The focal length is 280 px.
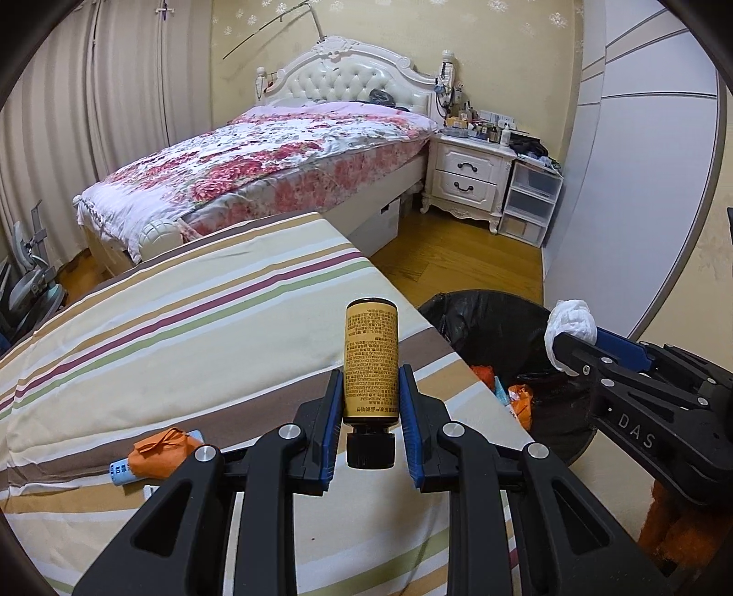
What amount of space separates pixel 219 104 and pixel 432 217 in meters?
2.693

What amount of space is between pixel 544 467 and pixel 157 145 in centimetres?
316.8

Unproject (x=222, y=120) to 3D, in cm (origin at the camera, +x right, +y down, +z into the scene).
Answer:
(-166.6, -210.7, 232.0)

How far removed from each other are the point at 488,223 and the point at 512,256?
391 mm

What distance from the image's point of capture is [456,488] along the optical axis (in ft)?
0.196

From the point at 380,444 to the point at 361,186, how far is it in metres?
1.090

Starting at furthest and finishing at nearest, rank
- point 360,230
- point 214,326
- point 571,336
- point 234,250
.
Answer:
1. point 360,230
2. point 234,250
3. point 214,326
4. point 571,336

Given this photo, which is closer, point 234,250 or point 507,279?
point 234,250

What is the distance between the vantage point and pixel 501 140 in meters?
1.448

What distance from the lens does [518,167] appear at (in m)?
1.379

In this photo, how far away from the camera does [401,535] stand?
0.396 feet

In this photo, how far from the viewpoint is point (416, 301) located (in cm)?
119.8

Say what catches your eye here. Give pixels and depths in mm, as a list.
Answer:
- bottle (370, 362): 106 mm
- striped cover (183, 330): 224 mm

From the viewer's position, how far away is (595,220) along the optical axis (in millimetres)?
715

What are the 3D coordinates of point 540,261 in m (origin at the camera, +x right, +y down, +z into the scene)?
(1.052, -0.286, 1.490)

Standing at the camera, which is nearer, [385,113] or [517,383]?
[517,383]

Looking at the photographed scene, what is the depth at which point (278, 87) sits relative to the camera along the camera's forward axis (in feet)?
6.390

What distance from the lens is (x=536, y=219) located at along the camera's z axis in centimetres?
151.4
